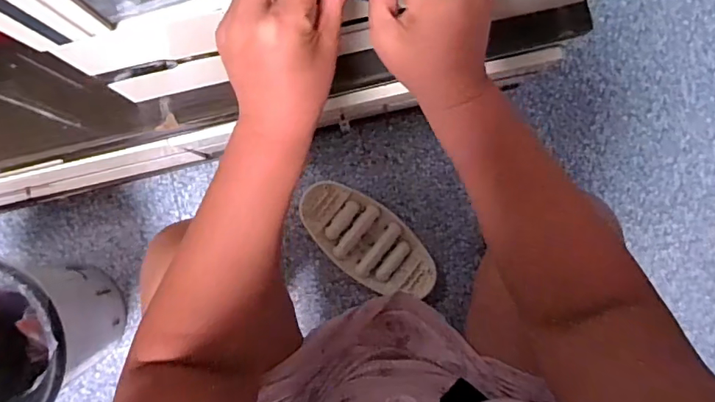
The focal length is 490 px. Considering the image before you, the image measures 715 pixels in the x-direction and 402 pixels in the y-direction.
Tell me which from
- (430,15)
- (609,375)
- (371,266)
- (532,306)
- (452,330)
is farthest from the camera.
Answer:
(371,266)

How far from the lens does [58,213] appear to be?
2.973 feet

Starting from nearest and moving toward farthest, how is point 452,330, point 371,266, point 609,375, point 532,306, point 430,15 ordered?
1. point 430,15
2. point 609,375
3. point 532,306
4. point 452,330
5. point 371,266

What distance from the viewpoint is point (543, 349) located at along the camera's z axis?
1.347 ft

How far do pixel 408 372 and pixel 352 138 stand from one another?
19.01 inches

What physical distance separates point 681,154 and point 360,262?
0.62 meters

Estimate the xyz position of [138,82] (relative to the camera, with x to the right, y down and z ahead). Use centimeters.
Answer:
(-24.5, -13.2, 54.8)

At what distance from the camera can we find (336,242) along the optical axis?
2.866 feet

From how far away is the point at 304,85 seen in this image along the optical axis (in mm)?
350

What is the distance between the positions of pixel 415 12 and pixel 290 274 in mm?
647

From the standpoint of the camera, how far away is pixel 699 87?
900 mm

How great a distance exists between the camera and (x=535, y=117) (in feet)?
2.94

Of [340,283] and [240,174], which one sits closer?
[240,174]

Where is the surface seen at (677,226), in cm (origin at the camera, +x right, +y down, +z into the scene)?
(58.3, 4.6, 89.1)

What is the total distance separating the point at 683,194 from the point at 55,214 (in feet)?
3.79

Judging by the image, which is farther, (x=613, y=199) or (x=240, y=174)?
(x=613, y=199)

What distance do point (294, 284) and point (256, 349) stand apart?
49.3 centimetres

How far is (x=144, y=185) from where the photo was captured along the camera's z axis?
35.54 inches

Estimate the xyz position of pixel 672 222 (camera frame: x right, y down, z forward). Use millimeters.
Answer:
(573, 39, 891)

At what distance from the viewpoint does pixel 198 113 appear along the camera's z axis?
573 mm

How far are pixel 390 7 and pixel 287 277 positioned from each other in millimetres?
627

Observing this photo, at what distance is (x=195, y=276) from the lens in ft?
1.22

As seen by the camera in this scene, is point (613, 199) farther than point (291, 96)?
Yes
